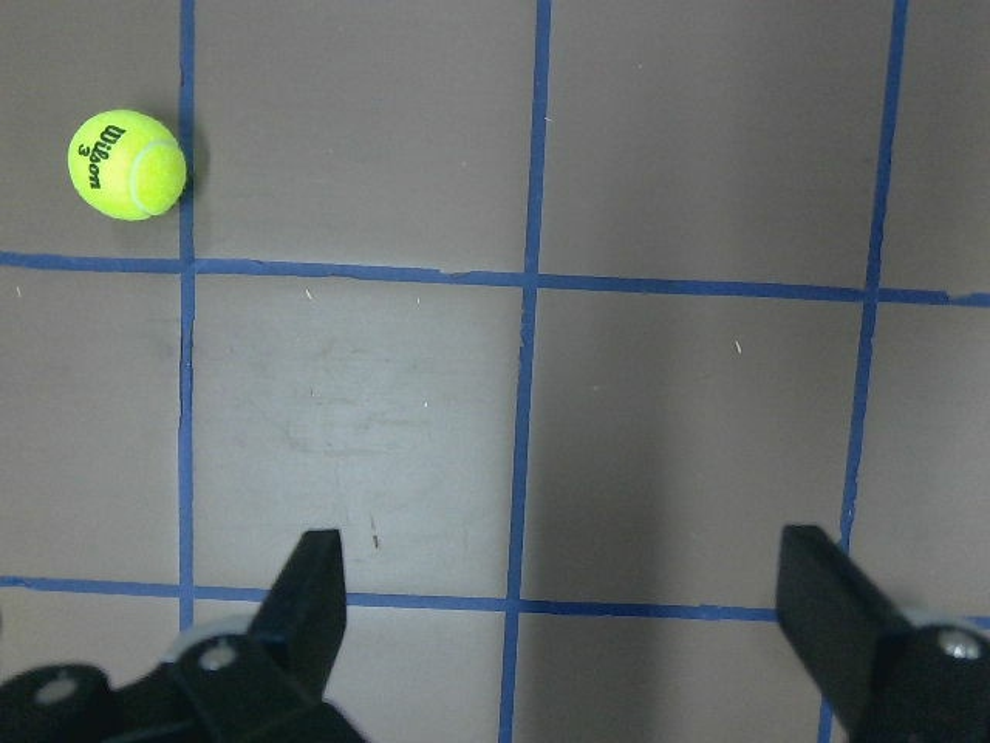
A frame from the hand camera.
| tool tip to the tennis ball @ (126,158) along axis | 0.302 meters |
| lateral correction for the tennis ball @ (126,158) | left |
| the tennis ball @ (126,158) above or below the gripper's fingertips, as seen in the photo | above |
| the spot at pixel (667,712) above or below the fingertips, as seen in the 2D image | below |
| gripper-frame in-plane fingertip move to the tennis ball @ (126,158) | left 0.250 meters and up 0.106 meters |
